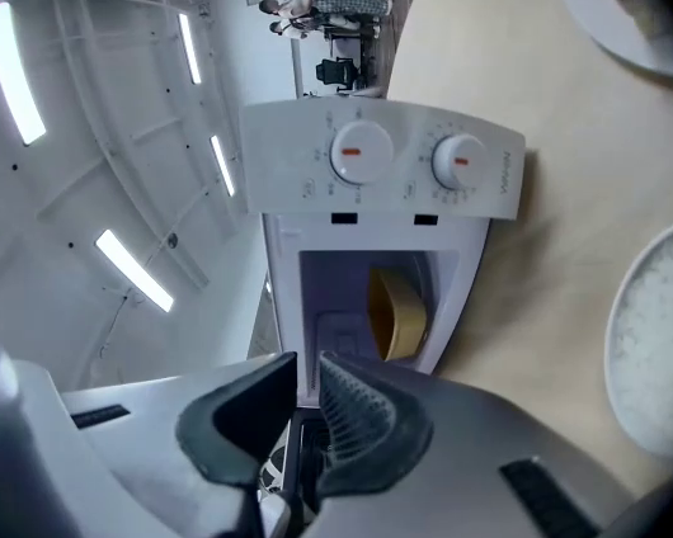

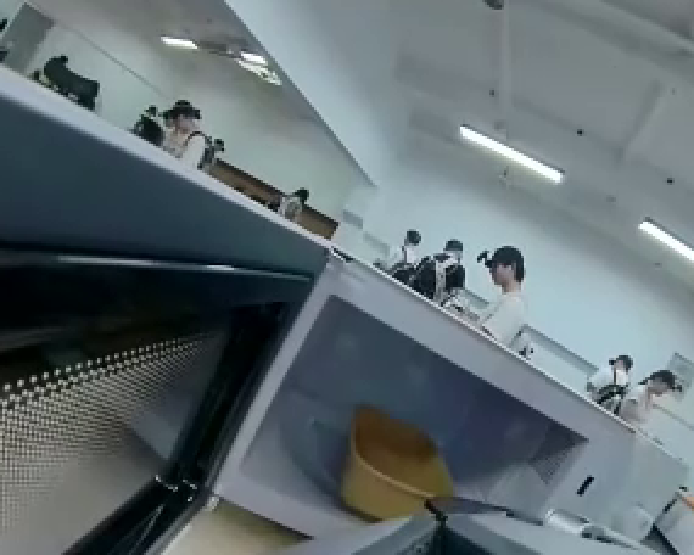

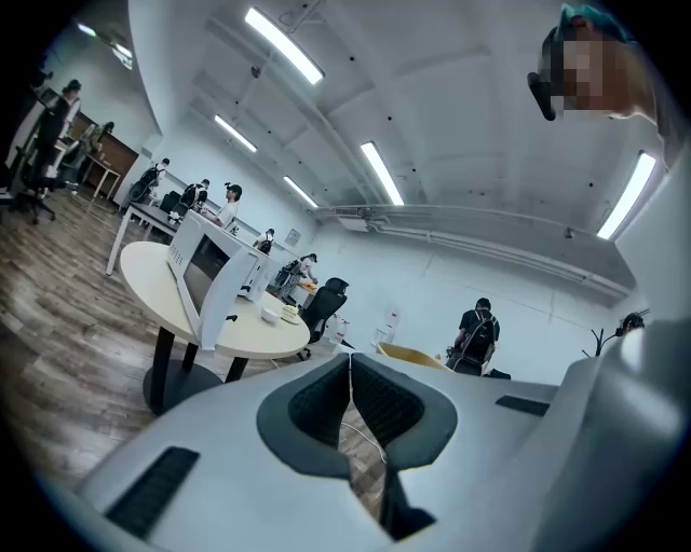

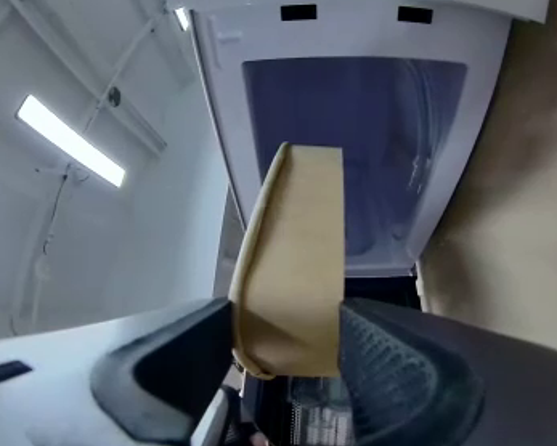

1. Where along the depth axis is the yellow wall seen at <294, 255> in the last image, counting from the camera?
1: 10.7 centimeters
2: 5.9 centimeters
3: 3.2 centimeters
1: 10.7 centimeters
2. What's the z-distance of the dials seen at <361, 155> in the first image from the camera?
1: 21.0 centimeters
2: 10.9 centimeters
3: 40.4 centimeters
2: 10.9 centimeters
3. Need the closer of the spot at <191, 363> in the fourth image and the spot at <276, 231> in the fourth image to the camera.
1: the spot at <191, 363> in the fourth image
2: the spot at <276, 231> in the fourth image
1: the spot at <191, 363> in the fourth image
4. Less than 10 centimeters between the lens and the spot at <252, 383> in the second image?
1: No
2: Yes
1: No
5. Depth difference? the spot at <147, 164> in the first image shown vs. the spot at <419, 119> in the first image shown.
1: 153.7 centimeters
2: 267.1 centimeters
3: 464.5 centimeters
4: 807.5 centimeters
1: 153.7 centimeters
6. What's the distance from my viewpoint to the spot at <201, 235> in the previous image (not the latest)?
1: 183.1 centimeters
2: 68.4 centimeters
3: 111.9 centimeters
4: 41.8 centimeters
4: 41.8 centimeters
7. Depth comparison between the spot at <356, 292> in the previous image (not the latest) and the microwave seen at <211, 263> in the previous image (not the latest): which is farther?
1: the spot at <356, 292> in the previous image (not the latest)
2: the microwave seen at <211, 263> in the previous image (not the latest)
1: the spot at <356, 292> in the previous image (not the latest)
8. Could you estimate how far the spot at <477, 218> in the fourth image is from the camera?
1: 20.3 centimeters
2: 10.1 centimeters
1: 20.3 centimeters
